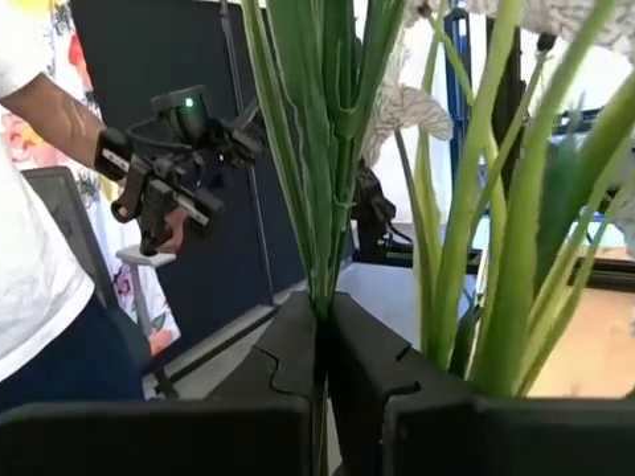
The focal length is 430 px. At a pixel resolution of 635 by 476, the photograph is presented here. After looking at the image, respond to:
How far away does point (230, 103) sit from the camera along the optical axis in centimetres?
217.1

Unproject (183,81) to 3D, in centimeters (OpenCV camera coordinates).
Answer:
(-60.9, -70.8, 190.1)

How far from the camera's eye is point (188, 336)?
216.7 cm

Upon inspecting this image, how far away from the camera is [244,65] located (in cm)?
224.0

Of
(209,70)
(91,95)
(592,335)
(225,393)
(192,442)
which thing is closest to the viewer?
(192,442)

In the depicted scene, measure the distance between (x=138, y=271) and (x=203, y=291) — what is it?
72.7cm

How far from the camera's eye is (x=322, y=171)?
0.312 ft

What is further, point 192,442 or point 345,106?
point 345,106

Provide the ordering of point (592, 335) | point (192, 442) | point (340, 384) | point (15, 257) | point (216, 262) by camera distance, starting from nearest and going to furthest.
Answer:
point (192, 442), point (340, 384), point (15, 257), point (592, 335), point (216, 262)

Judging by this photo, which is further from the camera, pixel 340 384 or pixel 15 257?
pixel 15 257

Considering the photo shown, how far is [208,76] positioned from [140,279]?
3.509 ft

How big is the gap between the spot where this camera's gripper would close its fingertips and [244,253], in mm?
2414

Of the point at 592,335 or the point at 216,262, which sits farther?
the point at 216,262

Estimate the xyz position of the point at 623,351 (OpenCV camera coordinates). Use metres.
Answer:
(0.339, 0.126, 0.503)

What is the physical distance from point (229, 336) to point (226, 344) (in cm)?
4.7

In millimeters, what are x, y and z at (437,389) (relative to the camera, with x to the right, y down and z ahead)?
(17, 21, 62)

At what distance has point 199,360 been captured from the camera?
88.47 inches

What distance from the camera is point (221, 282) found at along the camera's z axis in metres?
2.35

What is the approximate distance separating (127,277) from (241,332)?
1.11m

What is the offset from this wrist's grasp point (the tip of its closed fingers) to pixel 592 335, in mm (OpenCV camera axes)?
(327, 98, 433)

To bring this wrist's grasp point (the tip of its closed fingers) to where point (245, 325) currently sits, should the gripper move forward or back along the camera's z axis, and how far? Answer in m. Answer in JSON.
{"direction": "forward", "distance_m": 2.419}

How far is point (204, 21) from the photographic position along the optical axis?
2001mm

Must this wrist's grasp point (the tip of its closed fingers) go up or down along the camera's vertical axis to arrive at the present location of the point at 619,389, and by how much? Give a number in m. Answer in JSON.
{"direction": "down", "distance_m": 0.130}

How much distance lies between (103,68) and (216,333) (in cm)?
142.8

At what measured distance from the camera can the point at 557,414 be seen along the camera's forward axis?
0.120 feet

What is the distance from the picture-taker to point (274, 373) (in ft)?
0.21

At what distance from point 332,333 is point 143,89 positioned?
189.0cm
